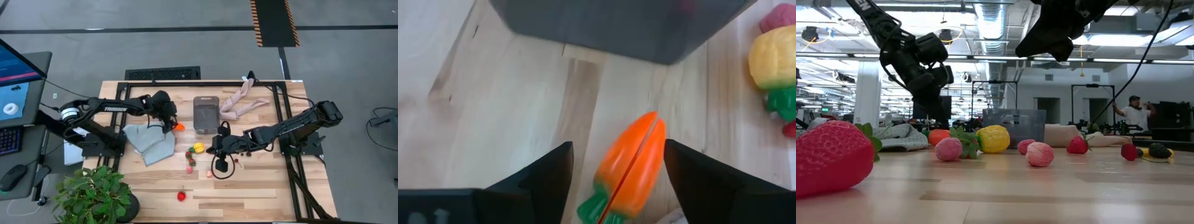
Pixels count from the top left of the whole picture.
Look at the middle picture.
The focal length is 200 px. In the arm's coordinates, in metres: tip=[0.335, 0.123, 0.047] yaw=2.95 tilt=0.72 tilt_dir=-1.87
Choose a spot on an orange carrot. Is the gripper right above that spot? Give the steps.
Orange carrot: pixel (635, 148)
Going straight down, the gripper lands at: (611, 156)
Gap right in the image ≈ 0.016 m
Gap up in the image ≈ 0.005 m
Image right, in the arm's axes = (cos(yaw), sin(yaw)) = (cos(2.95), sin(2.95)) = (-0.982, 0.190)
Image up, in the arm's axes = (-sin(yaw), cos(yaw)) = (-0.190, -0.982)
Move = gap right × image right + gap up × image up = 0.016 × (-0.982, 0.190) + 0.005 × (-0.190, -0.982) = (-0.017, -0.002) m
New position = tip + move = (0.335, 0.123) + (-0.017, -0.002) = (0.318, 0.121) m
Distance to move = √((-0.017)² + (-0.002)²) = 0.017 m
Lined up (within 0.02 m)? 0.017 < 0.02, so yes
